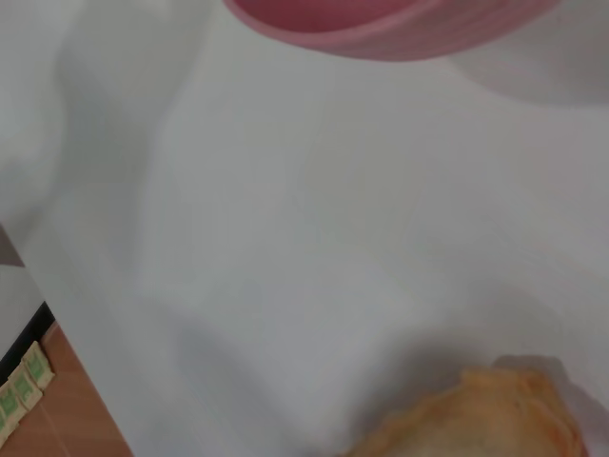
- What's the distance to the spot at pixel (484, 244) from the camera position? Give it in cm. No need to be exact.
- 24 centimetres.
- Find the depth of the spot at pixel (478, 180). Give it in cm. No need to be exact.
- Approximately 25 centimetres.
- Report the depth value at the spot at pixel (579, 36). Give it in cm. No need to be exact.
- 24 centimetres or so.
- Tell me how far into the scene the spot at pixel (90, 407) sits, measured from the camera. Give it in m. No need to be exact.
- About 1.51 metres from the camera.
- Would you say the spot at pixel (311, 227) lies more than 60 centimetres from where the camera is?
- no
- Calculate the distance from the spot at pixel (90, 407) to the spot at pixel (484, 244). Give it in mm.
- The distance is about 1488 millimetres.
